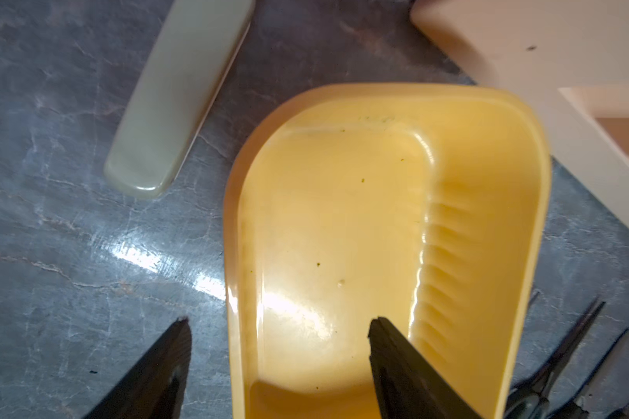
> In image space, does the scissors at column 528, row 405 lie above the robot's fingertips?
no
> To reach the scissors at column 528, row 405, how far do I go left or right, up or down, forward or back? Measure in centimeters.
25.3 centimeters right, 22.1 centimeters down, 8.0 centimeters forward
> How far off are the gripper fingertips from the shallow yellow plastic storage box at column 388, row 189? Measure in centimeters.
12.9 centimeters
